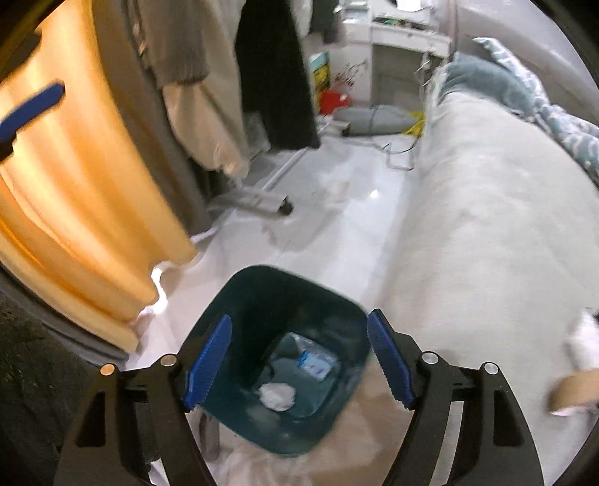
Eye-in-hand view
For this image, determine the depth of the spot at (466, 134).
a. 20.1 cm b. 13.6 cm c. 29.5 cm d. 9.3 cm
c
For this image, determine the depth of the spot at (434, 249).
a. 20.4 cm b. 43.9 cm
a
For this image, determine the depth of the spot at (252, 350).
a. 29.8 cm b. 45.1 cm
b
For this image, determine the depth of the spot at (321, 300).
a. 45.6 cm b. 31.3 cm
b
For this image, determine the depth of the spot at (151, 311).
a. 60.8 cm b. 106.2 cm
a
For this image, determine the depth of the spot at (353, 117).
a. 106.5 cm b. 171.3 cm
a
